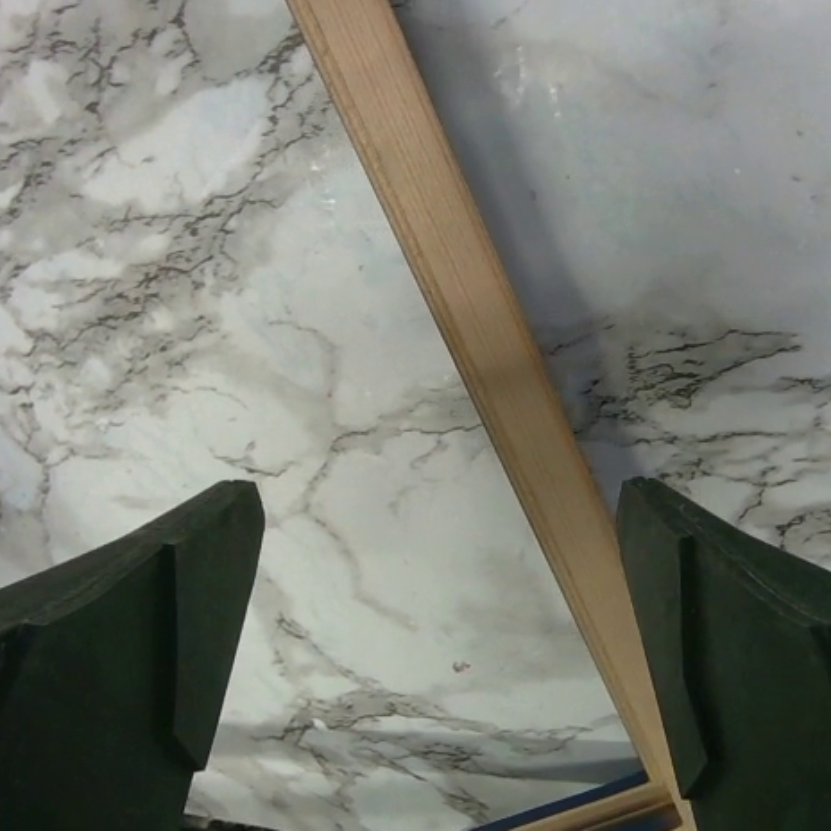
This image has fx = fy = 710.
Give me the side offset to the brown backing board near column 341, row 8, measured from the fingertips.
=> left 0.8 inches
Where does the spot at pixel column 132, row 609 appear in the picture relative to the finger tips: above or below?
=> below
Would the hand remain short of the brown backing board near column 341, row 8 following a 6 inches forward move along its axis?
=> no
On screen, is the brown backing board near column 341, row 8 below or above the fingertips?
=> above
